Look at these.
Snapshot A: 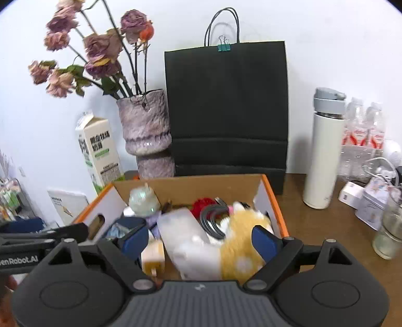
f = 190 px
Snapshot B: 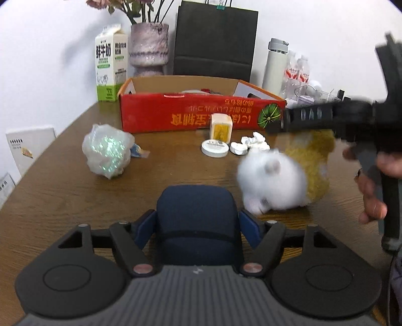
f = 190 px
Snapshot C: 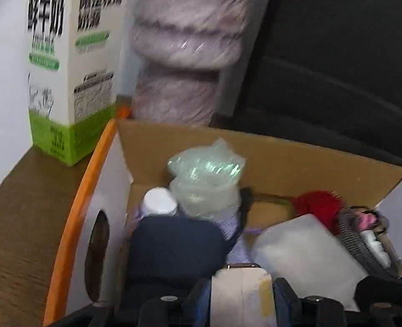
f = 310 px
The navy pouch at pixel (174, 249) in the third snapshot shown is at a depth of 21 cm.
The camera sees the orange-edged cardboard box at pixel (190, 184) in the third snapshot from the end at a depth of 38 cm.
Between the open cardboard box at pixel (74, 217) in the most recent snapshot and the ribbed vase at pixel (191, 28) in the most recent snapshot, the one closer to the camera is the open cardboard box.
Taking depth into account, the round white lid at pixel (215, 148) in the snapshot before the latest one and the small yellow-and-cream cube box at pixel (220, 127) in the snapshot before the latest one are 4 cm apart.
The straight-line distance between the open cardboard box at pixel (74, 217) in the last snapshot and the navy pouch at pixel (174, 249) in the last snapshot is 7 cm.
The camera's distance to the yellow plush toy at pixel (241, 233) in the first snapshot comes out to 21 cm.
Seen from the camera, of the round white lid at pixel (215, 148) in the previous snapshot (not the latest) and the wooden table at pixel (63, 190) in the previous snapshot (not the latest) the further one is the round white lid.
